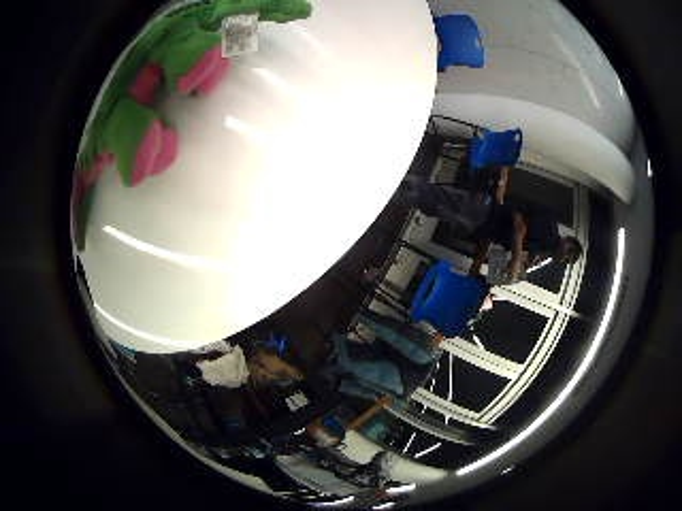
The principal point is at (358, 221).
* **the point at (482, 111) depth estimate:** 119 cm
* **the point at (339, 135) depth estimate:** 19 cm
* **the point at (450, 103) observed depth:** 141 cm
* **the point at (256, 162)–the point at (450, 103) distance:** 208 cm
* **the point at (256, 162) range from camera:** 13 cm
* **camera range to the point at (423, 288):** 114 cm
* **closer to camera (the point at (218, 262) vs the point at (448, 118)):** The point at (218, 262)
